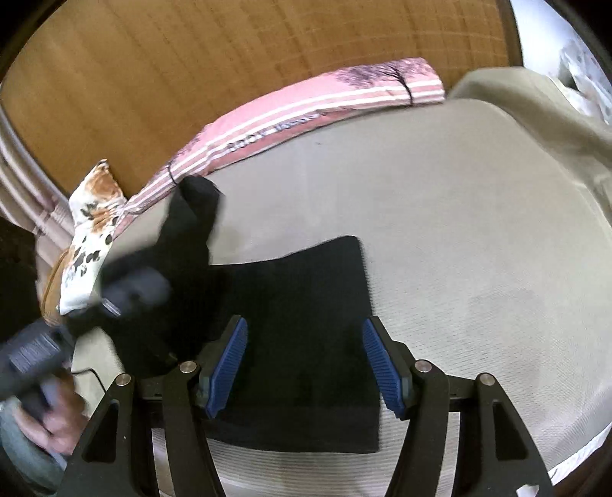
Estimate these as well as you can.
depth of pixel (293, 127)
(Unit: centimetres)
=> The depth is 42.7 cm.
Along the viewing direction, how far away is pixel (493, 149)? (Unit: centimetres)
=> Maybe 24.7 cm.
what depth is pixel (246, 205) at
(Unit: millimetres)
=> Around 380 mm.
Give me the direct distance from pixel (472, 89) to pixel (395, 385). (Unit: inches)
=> The distance is about 25.1 in.
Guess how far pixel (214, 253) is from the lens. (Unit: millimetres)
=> About 342 mm.
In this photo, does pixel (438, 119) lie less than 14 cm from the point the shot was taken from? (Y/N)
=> N
